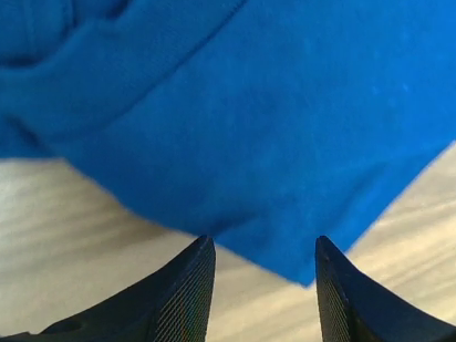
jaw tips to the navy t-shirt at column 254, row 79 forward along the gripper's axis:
4 centimetres
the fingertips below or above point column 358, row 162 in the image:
below
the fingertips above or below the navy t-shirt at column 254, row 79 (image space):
below
